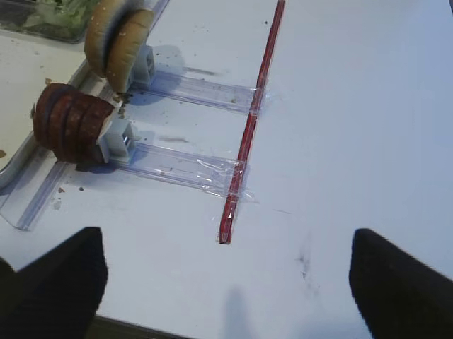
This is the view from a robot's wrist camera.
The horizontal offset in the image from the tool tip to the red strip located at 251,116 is 2.7cm to the right.
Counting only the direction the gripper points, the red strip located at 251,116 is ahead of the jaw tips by 26.6cm.
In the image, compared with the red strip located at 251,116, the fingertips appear lower.
